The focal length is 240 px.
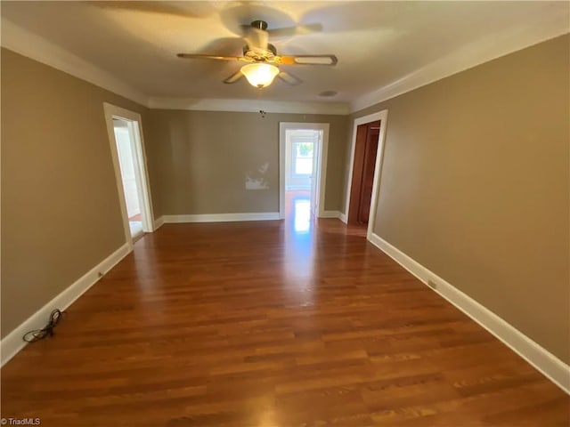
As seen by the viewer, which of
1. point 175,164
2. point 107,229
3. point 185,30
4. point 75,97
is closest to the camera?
point 185,30

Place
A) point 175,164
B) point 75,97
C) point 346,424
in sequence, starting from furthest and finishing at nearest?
1. point 175,164
2. point 75,97
3. point 346,424

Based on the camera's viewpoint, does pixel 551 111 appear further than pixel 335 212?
No

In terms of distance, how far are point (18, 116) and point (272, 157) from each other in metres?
3.50

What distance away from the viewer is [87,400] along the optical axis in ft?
4.66

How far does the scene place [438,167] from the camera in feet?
8.23

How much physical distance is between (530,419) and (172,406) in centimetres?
202

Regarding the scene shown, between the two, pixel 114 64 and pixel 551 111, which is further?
pixel 114 64

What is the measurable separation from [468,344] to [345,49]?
2.63 meters

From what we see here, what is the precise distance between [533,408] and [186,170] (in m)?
5.02

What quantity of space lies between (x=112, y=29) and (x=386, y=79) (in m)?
2.85

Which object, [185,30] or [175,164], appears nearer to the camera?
[185,30]

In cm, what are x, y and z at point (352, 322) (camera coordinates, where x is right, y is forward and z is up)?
(58, 211, -95)

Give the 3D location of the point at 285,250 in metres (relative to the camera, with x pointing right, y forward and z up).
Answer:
(0.01, 3.58, -0.55)

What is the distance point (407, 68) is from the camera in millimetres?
2609

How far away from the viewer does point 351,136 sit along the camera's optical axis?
465cm

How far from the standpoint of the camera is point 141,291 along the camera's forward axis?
8.32 ft

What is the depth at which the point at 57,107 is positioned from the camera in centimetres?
219

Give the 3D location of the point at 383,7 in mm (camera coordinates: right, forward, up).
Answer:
(610, 1503, 1279)

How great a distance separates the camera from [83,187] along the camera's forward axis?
2.53m

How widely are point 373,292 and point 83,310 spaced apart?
9.18ft

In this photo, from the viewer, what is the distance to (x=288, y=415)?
1.37 m

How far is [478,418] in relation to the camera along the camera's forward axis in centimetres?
135
